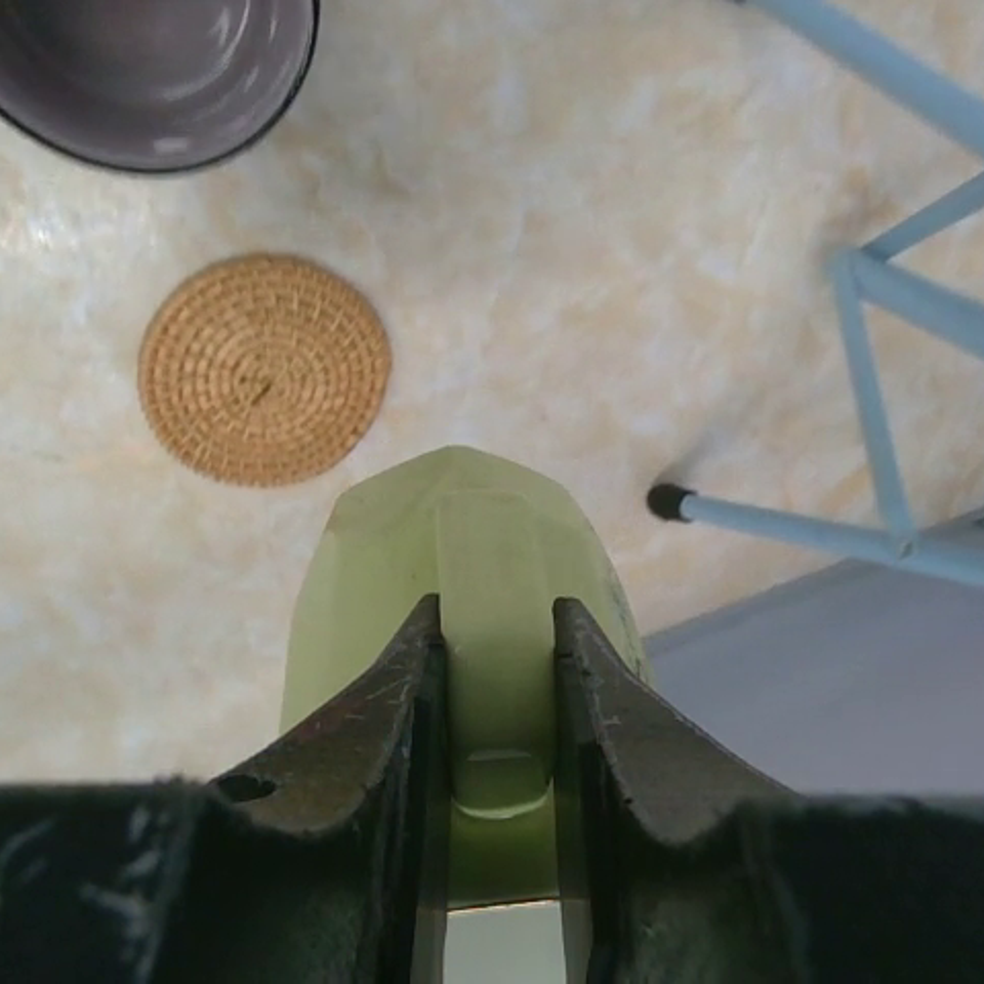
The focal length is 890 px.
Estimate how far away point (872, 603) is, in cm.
58.2
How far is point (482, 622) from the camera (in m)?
0.122
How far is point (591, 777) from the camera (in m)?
0.081
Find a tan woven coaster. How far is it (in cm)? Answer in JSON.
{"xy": [267, 353], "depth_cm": 35.3}
